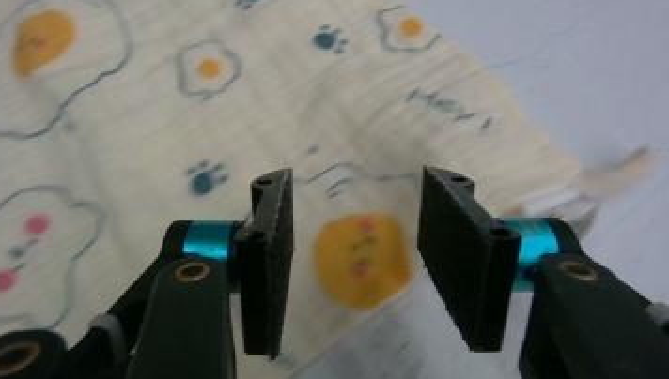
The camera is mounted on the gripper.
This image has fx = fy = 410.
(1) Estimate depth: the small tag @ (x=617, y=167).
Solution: 15.8 cm
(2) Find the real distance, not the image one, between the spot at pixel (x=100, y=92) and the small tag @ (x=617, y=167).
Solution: 21.3 cm
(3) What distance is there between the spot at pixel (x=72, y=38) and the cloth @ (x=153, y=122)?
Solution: 7.0 cm
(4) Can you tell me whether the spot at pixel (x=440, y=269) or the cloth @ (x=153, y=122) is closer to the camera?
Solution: The spot at pixel (x=440, y=269)
